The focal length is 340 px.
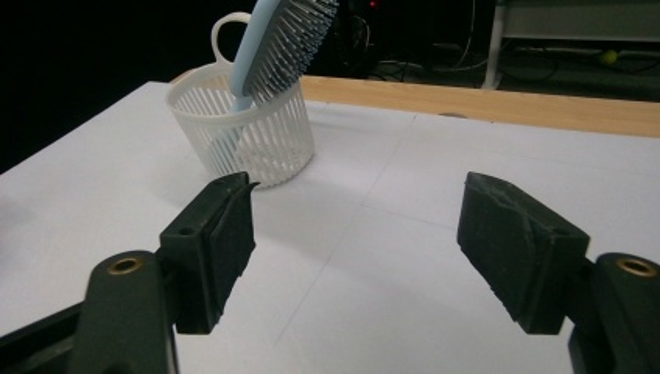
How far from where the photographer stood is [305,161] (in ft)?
1.140

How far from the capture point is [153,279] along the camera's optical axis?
0.202 ft

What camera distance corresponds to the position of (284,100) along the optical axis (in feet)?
0.938

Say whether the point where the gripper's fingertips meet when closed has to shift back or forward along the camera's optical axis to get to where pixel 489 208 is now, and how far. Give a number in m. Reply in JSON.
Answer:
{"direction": "back", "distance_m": 0.026}

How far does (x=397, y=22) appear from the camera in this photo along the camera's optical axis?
5.629 feet

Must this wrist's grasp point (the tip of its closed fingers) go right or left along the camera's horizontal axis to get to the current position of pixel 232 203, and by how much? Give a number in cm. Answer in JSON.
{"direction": "left", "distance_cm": 3.3}

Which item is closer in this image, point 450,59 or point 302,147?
point 302,147

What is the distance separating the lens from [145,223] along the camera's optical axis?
338 millimetres

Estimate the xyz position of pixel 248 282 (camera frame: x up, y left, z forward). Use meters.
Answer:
(-0.075, 0.063, 0.263)

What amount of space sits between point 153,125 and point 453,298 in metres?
0.464

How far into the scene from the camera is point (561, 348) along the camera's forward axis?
0.192 meters

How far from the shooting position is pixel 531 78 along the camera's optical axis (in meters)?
1.603

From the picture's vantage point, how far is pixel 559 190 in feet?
0.891

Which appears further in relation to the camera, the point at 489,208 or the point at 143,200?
the point at 143,200

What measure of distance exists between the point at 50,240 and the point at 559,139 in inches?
20.23

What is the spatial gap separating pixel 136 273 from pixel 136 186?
1.234 ft

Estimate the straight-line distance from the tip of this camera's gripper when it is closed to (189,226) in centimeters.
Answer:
5.6

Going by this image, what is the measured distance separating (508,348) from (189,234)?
203 millimetres

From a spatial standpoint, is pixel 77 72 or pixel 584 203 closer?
pixel 584 203

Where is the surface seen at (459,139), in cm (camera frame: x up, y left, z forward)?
(4.7, -13.1, 33.9)

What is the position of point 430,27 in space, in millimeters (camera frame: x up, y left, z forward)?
(746, -473, 1578)

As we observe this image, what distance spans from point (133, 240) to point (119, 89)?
3.697ft

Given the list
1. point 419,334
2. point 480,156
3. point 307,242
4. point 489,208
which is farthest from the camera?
point 480,156

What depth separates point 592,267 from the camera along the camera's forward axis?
0.067 meters

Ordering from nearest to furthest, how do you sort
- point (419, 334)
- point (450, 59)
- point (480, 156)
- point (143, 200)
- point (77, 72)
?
point (419, 334) → point (480, 156) → point (143, 200) → point (77, 72) → point (450, 59)

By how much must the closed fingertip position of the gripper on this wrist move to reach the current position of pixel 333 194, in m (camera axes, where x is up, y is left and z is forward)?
(0.000, 0.005, 0.204)

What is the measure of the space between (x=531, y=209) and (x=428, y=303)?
0.166 m
